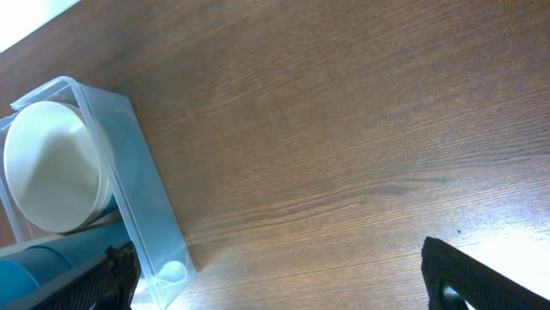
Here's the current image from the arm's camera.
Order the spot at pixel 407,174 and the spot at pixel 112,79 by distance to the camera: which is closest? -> Going with the spot at pixel 407,174.
